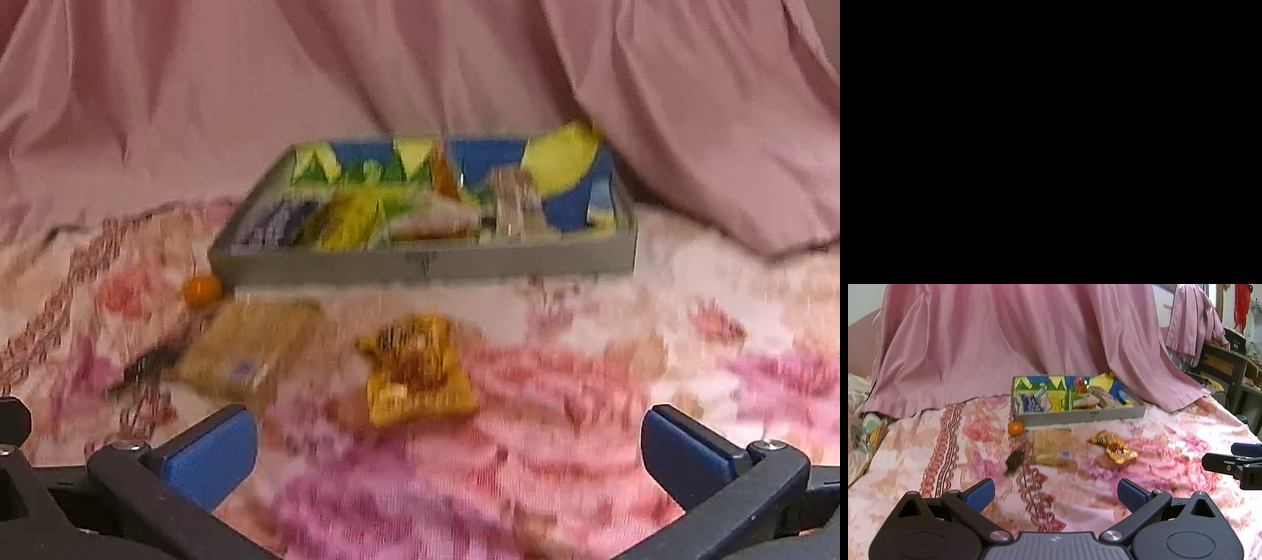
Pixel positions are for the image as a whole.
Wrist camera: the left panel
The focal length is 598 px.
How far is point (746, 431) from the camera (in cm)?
29.6
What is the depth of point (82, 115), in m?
0.629
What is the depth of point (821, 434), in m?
0.284
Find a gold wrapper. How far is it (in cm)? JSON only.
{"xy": [415, 371], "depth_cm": 35.9}
